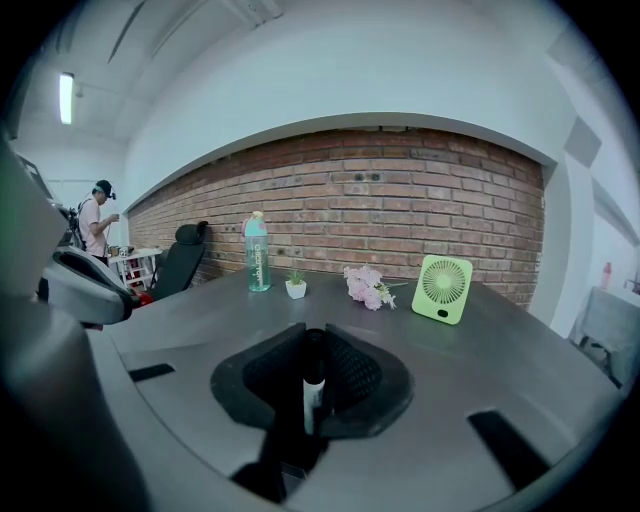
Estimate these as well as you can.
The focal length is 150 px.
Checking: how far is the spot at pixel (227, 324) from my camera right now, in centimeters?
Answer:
Roughly 31.5 cm
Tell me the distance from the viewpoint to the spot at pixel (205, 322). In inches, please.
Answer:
Roughly 12.1 in
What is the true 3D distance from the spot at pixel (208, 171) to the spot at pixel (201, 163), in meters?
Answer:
Roughly 0.092 m
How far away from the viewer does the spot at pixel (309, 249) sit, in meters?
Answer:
Roughly 0.731 m
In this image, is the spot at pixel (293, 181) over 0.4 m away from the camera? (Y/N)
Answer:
Y
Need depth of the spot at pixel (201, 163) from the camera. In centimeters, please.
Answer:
Roughly 76.7 cm
